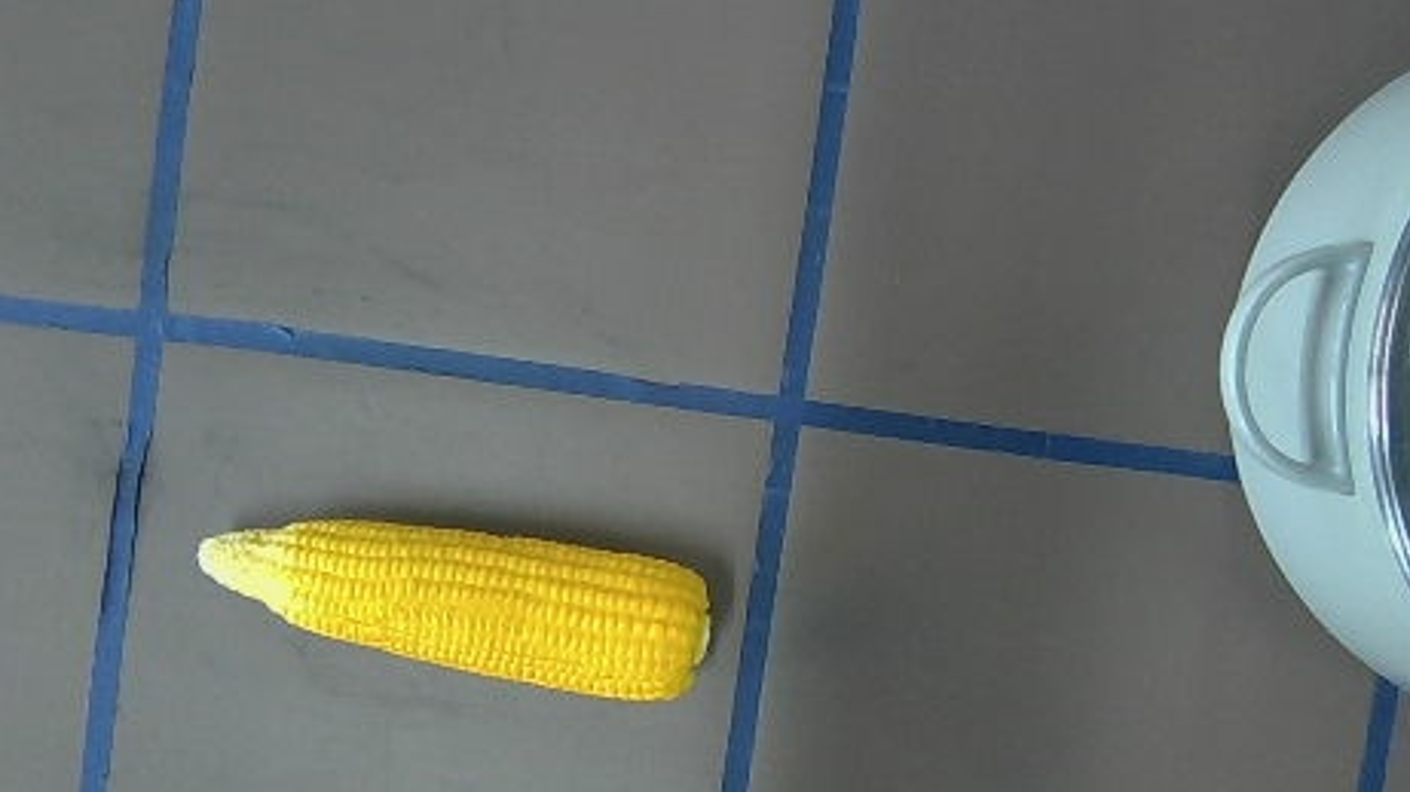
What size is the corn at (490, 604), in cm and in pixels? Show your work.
Physical size ≈ 18.7 cm
Opposite edges: (198, 558), (709, 640)
Size in the image = sqrt((709 - 198)^2 + (640 - 558)^2) = 518 px
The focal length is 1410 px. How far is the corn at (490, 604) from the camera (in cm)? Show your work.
Depth = focal length * physical size / size in the image = 1410 * 18.7 / 518 = 50.9 cm
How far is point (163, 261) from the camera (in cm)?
52.8
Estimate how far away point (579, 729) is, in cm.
53.7
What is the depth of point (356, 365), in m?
0.530
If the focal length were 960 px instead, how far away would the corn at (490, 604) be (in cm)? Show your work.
Depth = focal length * physical size / size in the image = 960 * 18.7 / 518 = 34.7 cm
